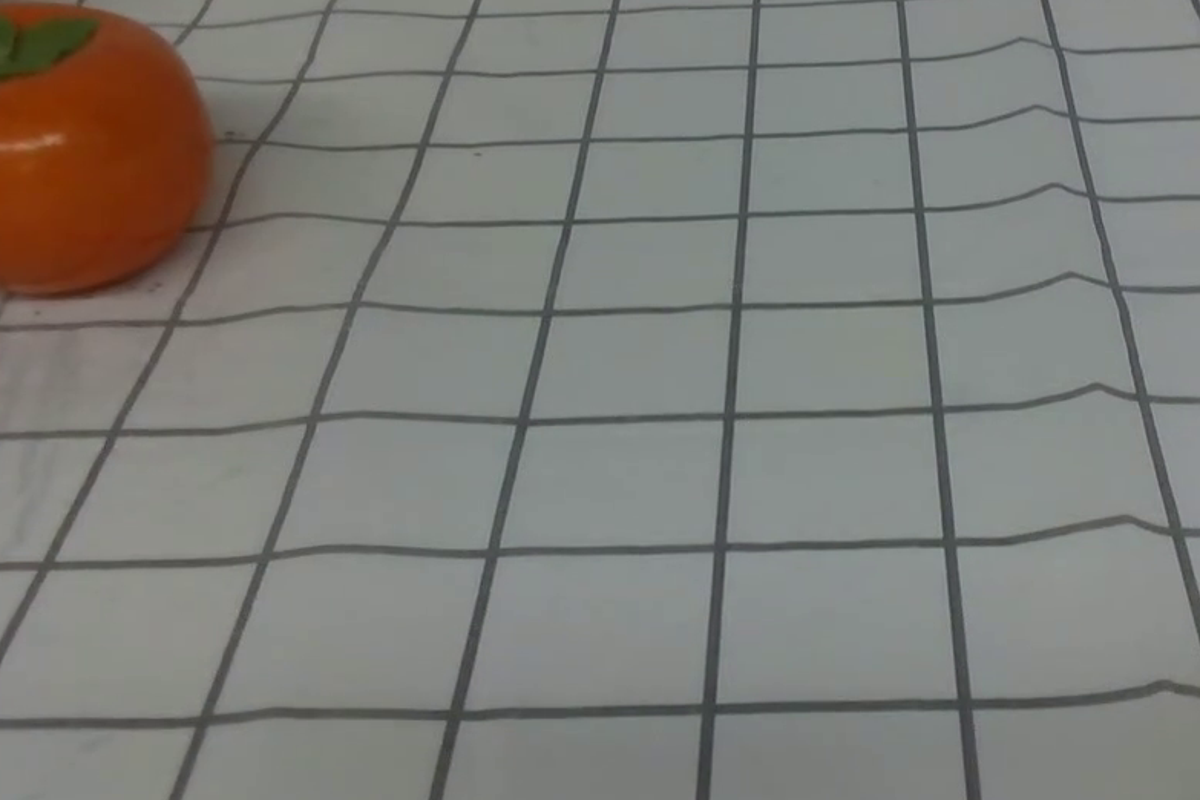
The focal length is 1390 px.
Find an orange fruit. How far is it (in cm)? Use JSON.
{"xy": [29, 118], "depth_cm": 32.7}
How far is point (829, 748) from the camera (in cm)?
25.2
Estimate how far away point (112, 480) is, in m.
0.32
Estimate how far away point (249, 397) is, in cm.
33.3
